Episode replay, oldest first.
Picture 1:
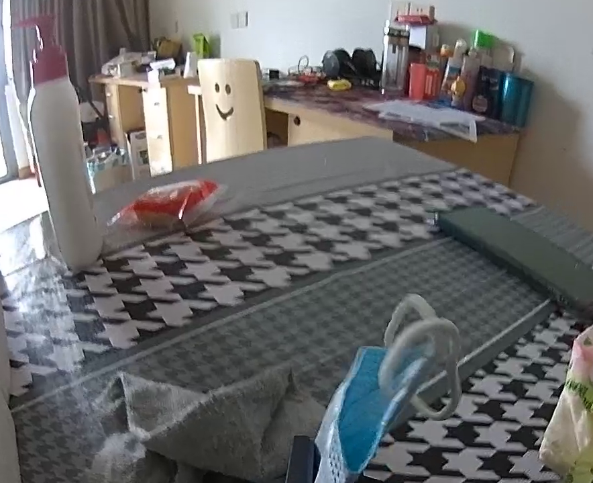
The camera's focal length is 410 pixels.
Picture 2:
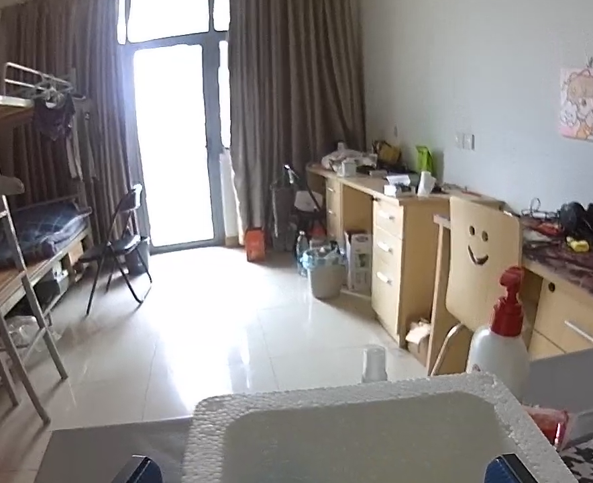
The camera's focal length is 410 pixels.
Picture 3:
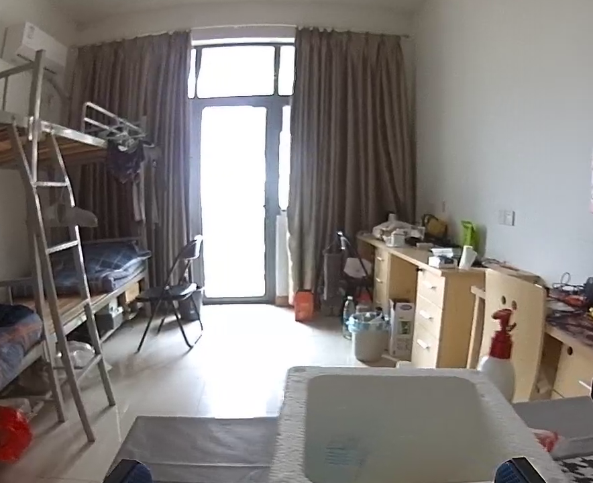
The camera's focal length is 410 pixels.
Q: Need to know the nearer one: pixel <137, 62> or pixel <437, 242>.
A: Pixel <437, 242>
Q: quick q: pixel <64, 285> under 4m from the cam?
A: Yes
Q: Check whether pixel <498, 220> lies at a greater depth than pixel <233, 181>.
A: No
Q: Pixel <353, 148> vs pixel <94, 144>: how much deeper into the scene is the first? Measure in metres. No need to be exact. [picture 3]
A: Around 1.41m
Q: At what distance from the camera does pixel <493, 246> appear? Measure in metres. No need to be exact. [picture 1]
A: Around 0.31m
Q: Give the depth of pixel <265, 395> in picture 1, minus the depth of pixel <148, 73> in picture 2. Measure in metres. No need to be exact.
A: -3.23m
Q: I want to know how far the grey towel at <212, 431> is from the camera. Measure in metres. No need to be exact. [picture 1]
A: Around 0.13m
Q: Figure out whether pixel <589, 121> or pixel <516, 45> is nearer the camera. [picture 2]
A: Pixel <589, 121>
